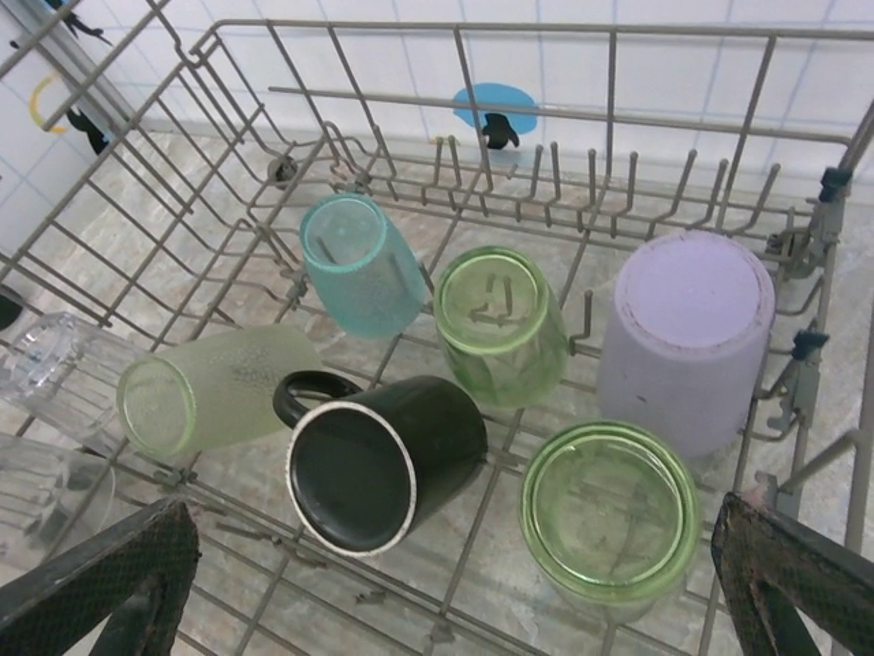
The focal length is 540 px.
How far forward until the jaws are level with the lavender cup @ (683, 335)?
[1] 0.169 m
[2] 0.120 m
[3] 0.238 m
[4] 0.086 m
Answer: [2]
In gripper-forward terms, how far away is the pale green tumbler @ (205, 390) from the tips?
[1] 0.183 m
[2] 0.316 m
Answer: [1]
Quick one: fingertip distance to the black mug @ (389, 458)?
[1] 0.351 m
[2] 0.171 m
Answer: [2]
In order to align with the tilted teal tumbler @ (362, 267), should the arm translate left or right?
[1] right
[2] left
Answer: [2]
How far should you strafe to line up with the pale green tumbler @ (205, 390)?
[1] right by 0.138 m
[2] left by 0.138 m
Answer: [2]
So is the lavender cup @ (683, 335) left of the fingers, or right of them?
[1] left
[2] right
Answer: [2]
